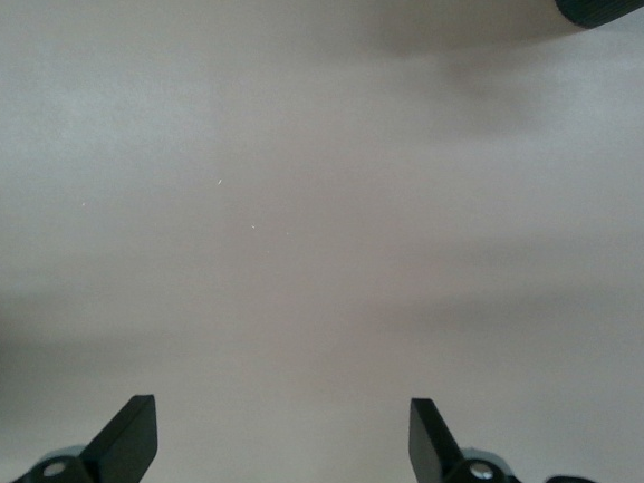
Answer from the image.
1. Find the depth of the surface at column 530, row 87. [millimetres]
Close to 521 mm.
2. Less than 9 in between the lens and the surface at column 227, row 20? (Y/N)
N
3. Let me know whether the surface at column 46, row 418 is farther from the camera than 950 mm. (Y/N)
N
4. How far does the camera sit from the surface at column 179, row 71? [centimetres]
It's about 51.0 cm away.
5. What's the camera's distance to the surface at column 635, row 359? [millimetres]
Approximately 588 mm.
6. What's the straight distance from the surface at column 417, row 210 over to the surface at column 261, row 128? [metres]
0.217 m
